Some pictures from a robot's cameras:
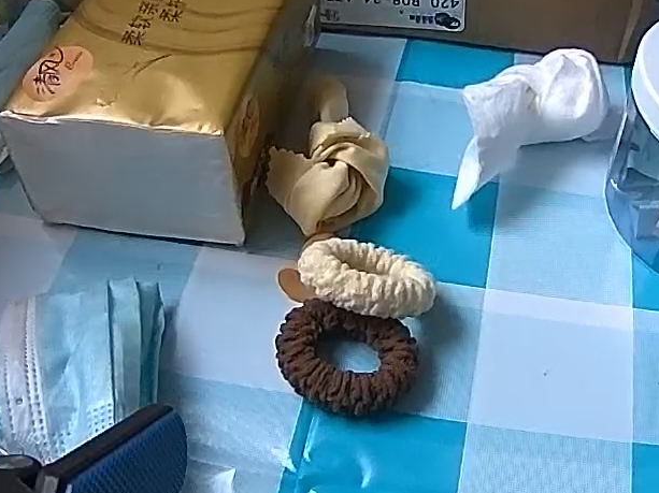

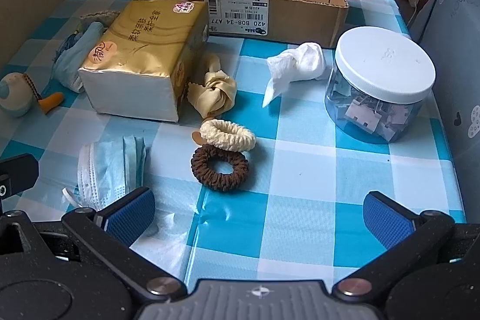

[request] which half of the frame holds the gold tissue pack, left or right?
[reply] left
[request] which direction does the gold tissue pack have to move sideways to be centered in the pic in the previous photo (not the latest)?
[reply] right
